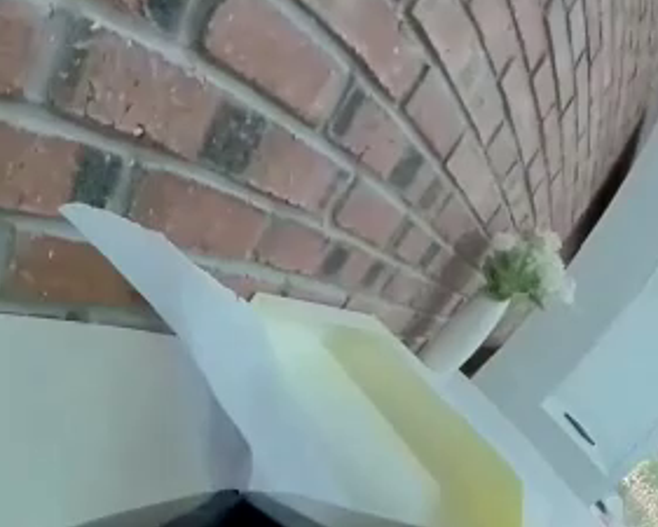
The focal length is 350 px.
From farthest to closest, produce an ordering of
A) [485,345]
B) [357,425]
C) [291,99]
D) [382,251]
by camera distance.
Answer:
1. [485,345]
2. [382,251]
3. [357,425]
4. [291,99]

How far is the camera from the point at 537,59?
426 mm

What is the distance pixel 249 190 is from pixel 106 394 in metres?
0.17

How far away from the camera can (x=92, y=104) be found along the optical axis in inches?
6.04

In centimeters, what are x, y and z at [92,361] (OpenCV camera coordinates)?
(-15.4, 6.2, 19.1)

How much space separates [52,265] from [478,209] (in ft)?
1.83

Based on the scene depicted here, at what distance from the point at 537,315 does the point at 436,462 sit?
1129mm

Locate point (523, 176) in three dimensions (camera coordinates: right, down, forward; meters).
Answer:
(0.338, -0.155, 0.605)

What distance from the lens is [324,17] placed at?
21.8 cm

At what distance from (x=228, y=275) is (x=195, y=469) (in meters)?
0.16

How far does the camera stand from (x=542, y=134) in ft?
1.85

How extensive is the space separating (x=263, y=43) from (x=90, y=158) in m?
0.12

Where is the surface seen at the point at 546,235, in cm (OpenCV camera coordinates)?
(34.8, -5.2, 55.1)

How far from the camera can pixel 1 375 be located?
13.4 cm

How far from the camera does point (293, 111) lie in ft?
0.80

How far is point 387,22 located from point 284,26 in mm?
91

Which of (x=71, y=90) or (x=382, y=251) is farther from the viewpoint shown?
(x=382, y=251)

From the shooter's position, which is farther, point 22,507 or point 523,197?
point 523,197

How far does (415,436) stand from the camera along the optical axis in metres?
0.37

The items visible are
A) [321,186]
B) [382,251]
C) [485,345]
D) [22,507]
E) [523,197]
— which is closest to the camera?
[22,507]

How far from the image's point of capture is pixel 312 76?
0.24 metres

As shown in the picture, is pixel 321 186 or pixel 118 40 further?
pixel 321 186

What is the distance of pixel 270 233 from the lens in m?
0.29
